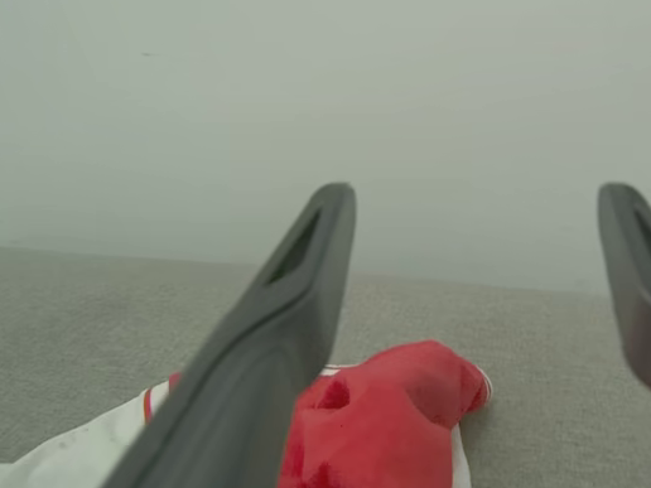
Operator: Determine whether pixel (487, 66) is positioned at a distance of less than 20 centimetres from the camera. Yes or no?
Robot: no
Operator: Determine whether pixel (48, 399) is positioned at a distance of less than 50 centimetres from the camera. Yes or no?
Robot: yes
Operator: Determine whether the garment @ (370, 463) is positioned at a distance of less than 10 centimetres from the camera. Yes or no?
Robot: no
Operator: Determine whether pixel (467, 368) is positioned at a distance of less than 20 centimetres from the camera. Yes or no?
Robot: no
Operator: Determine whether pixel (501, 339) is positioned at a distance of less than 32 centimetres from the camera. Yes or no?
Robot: no
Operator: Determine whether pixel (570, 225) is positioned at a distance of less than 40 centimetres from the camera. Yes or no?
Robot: no
